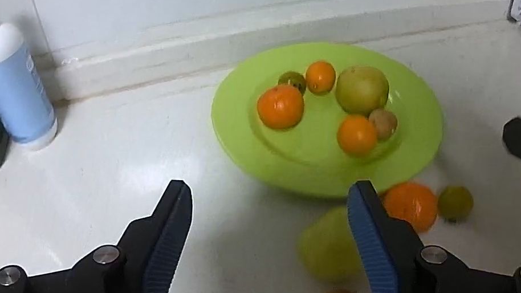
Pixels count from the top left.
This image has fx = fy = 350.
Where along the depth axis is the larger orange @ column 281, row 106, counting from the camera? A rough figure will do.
About 31 centimetres.

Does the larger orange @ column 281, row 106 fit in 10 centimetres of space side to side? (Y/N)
Y.

